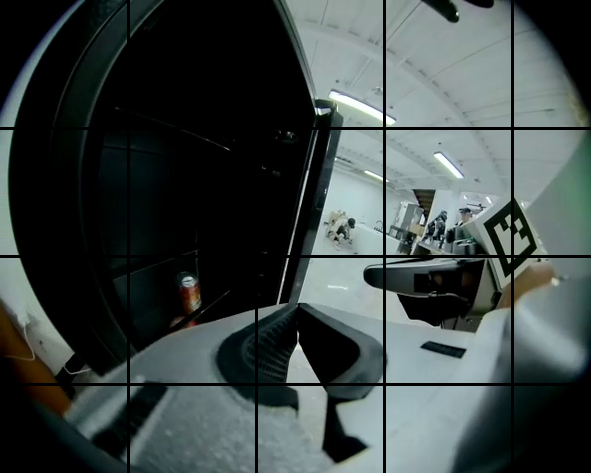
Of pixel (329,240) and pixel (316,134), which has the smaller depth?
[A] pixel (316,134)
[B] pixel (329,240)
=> A
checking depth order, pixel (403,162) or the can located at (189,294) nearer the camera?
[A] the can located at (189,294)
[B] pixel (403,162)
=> A
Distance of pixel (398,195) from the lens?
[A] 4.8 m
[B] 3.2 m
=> A
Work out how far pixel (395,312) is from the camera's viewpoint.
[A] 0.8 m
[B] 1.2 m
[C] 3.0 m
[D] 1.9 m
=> B
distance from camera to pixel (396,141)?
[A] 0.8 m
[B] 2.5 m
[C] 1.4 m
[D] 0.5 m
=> B
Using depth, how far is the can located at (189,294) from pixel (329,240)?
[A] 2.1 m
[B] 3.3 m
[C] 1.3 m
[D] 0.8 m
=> B
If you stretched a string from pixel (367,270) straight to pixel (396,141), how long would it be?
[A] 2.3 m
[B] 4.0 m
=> B
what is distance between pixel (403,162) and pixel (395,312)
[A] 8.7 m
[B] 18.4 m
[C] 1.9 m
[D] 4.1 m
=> D
